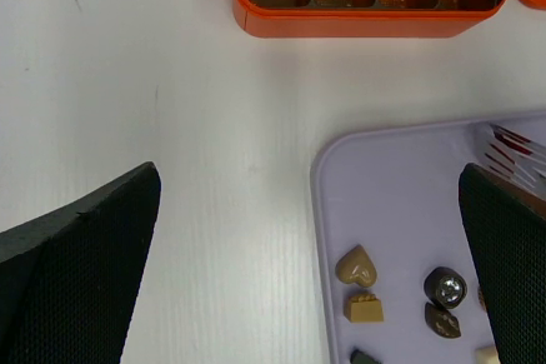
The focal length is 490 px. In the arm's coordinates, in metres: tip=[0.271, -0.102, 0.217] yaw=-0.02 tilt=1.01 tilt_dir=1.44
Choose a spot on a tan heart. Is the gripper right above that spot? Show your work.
Tan heart: pixel (356, 267)
Going straight down, the gripper lands at: (261, 179)
Offset right in the picture: about 0.067 m
Offset up in the picture: about -0.061 m
Picture right, in the arm's axes = (cos(yaw), sin(yaw)) = (cos(-0.02), sin(-0.02)) = (1.000, -0.020)
Picture up, in the arm's axes = (-sin(yaw), cos(yaw)) = (0.020, 1.000)
Move = offset right * picture right + offset up * picture up = 0.067 * (1.000, -0.020) + (-0.061) * (0.020, 1.000) = (0.066, -0.062) m
Goal = tip + move = (0.271, -0.102) + (0.066, -0.062) = (0.337, -0.164) m
Distance to move = sqrt(0.066^2 + (-0.062)^2) = 0.091 m
Lined up (within 0.02 m)? 0.091 >= 0.02, so no
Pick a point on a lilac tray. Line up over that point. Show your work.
Lilac tray: pixel (384, 184)
Going straight down, the gripper lands at: (261, 179)
Offset right in the picture: about 0.090 m
Offset up in the picture: about -0.003 m
Picture right, in the arm's axes = (cos(yaw), sin(yaw)) = (cos(-0.02), sin(-0.02)) = (1.000, -0.020)
Picture up, in the arm's axes = (-sin(yaw), cos(yaw)) = (0.020, 1.000)
Move = offset right * picture right + offset up * picture up = 0.090 * (1.000, -0.020) + (-0.003) * (0.020, 1.000) = (0.090, -0.005) m
Goal = tip + move = (0.271, -0.102) + (0.090, -0.005) = (0.361, -0.107) m
Distance to move = sqrt(0.090^2 + (-0.005)^2) = 0.090 m
Lined up to begin with (within 0.02 m)? 0.090 >= 0.02, so no
